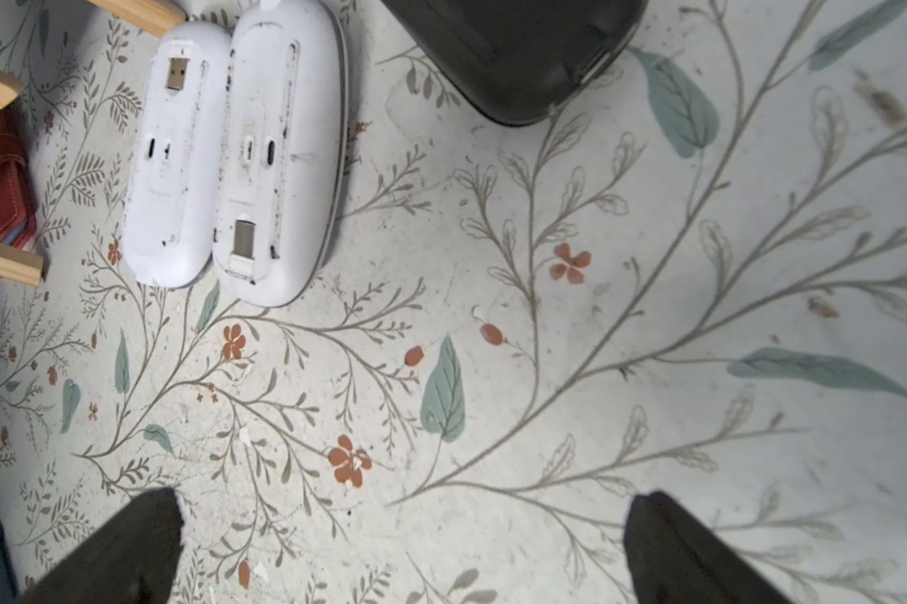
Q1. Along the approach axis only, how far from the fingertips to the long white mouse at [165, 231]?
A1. ~12.8cm

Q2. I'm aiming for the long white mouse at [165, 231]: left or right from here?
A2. left

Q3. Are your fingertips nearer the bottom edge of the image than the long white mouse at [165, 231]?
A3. yes

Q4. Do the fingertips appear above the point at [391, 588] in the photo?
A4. yes

